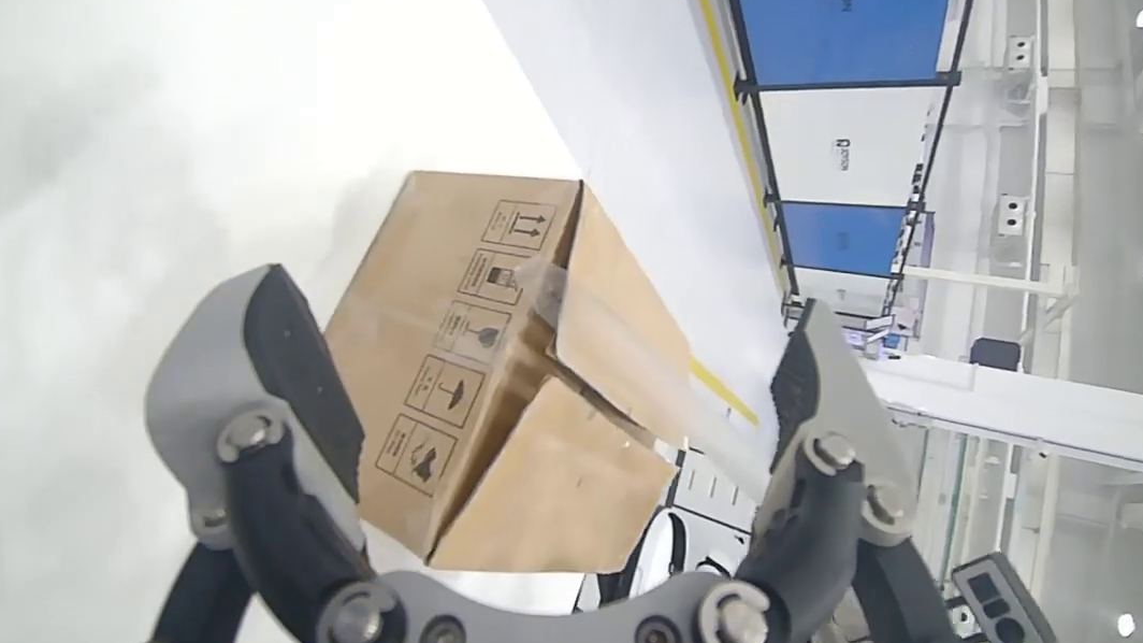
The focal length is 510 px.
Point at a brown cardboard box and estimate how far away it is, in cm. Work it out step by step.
Position in the image: (509, 356)
Edge pixels: (494, 570), (517, 178)
Size in pixels = √((517 − 494)² + (570 − 178)²) = 393 px
Physical size ≈ 24.9 cm
Distance = focal length × physical size ÷ size in pixels = 510 × 24.9 ÷ 393 = 32.3 cm
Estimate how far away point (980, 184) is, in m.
5.30
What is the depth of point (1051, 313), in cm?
505.8
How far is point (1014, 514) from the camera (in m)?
5.21
